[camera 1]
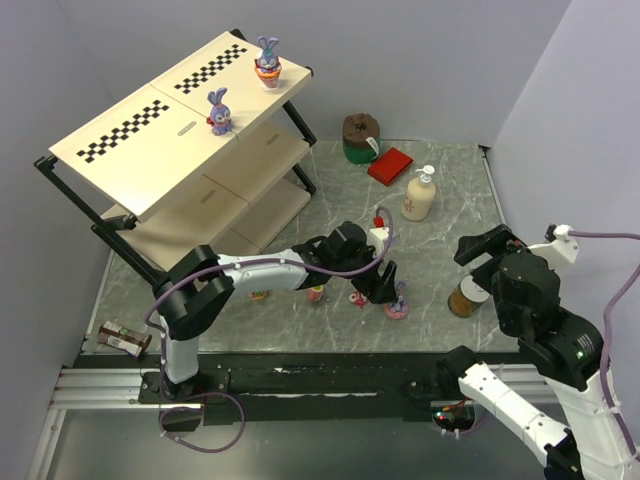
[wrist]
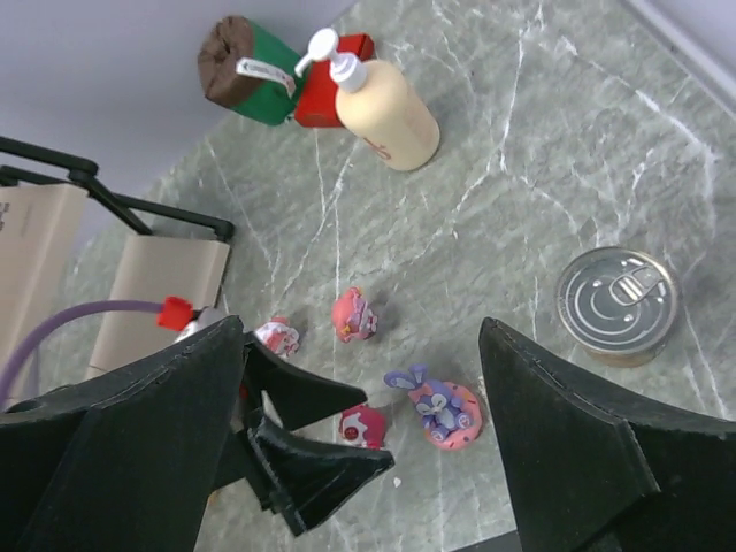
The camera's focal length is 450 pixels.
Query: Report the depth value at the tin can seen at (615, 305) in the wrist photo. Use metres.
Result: 0.301 m
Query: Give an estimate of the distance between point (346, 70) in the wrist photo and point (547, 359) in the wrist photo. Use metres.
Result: 0.383 m
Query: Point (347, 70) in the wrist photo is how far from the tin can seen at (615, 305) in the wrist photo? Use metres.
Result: 0.305 m
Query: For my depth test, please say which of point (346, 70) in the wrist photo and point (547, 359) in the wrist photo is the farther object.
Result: point (346, 70) in the wrist photo
